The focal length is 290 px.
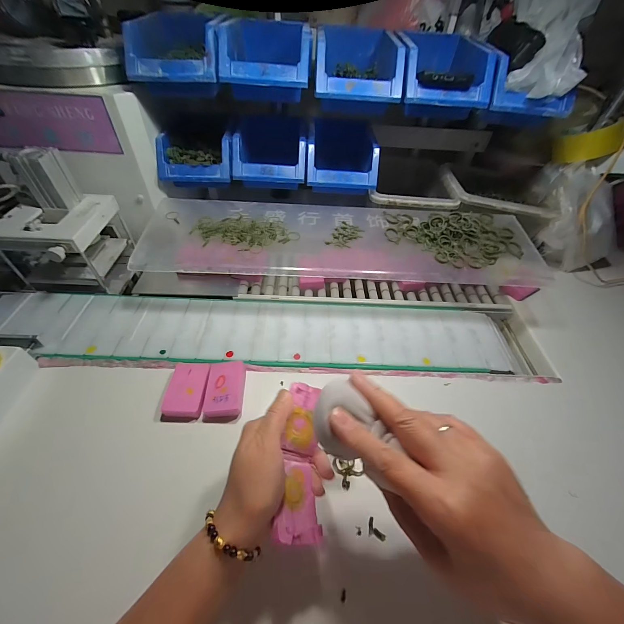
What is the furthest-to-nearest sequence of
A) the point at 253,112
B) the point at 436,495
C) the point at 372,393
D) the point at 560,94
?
1. the point at 253,112
2. the point at 560,94
3. the point at 372,393
4. the point at 436,495

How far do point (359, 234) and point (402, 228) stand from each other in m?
0.071

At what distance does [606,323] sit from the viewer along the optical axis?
64.7cm

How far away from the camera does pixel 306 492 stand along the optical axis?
26.7 centimetres

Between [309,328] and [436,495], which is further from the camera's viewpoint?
[309,328]

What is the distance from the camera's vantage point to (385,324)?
472 millimetres

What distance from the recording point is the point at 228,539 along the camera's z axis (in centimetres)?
21.8

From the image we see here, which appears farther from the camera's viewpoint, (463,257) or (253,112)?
(253,112)

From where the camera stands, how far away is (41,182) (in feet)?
1.409

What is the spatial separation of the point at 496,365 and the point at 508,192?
0.416m

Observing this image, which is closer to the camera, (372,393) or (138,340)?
(372,393)

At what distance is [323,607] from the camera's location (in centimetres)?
26.1

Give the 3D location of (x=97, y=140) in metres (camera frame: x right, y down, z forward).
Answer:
(-0.331, -0.265, 0.454)

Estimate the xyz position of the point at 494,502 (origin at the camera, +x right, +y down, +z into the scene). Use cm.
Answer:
(10.2, 10.7, 16.5)

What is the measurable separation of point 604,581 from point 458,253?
37.1 cm

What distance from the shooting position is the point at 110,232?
0.557m

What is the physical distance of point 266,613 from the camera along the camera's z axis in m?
0.256

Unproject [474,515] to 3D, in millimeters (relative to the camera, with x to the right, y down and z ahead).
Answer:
(88, 110, 159)

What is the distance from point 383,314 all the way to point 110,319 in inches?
16.78

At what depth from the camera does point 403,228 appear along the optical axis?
0.474 meters

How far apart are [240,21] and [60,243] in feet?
1.478

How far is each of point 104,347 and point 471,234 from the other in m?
0.575

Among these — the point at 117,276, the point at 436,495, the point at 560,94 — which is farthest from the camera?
the point at 117,276
